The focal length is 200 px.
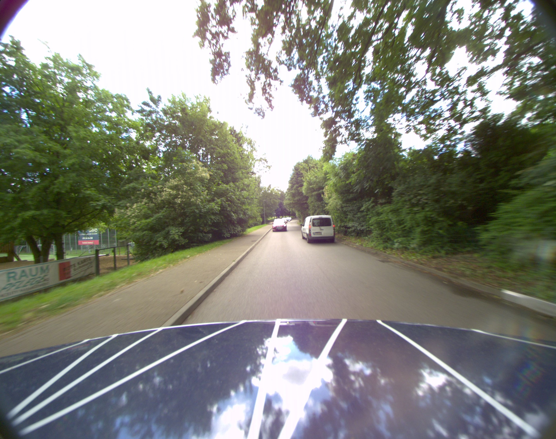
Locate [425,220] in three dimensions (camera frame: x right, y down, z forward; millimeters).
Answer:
(4538, -28, 6035)

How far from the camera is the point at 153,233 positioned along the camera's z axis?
10.2 meters

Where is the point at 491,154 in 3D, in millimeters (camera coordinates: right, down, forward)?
(7221, -2280, 6632)

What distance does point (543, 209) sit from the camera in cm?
326

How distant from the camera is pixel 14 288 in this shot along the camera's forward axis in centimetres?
851

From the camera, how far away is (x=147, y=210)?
1022 centimetres

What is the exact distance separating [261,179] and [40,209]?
1583 inches

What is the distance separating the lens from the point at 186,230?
10.9 m

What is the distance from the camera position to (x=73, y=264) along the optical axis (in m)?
11.2

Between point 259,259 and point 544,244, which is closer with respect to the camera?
point 544,244

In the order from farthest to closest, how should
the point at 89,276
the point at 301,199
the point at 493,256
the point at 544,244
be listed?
1. the point at 301,199
2. the point at 89,276
3. the point at 493,256
4. the point at 544,244

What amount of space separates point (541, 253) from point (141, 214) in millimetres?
12985

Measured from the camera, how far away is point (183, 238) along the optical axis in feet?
36.9

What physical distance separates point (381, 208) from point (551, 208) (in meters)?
6.63

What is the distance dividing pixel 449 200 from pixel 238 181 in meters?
13.9

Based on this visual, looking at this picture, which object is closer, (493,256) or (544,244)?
(544,244)

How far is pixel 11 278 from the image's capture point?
8.41m

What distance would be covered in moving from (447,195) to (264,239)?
524 inches

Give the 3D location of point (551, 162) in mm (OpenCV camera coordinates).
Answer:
(8290, -1810, 5946)

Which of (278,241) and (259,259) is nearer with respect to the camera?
(259,259)

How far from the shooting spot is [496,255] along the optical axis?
166 inches

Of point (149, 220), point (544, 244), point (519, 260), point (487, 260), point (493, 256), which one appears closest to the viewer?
point (544, 244)

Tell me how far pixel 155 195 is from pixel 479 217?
1521cm
